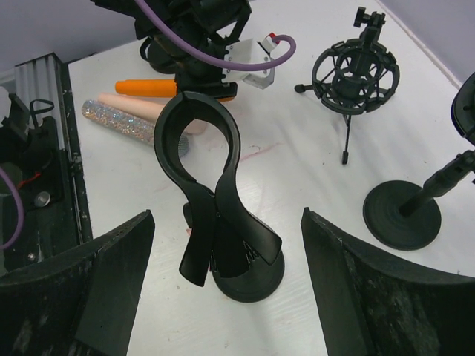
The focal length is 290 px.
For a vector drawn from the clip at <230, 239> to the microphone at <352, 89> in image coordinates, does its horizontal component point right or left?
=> Right
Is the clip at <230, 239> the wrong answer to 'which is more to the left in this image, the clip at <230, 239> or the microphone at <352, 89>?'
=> No
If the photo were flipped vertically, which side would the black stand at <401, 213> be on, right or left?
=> Right
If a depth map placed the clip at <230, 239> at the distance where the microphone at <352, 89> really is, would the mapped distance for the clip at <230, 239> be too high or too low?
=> Too high
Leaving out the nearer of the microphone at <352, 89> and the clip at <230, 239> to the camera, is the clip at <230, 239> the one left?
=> No
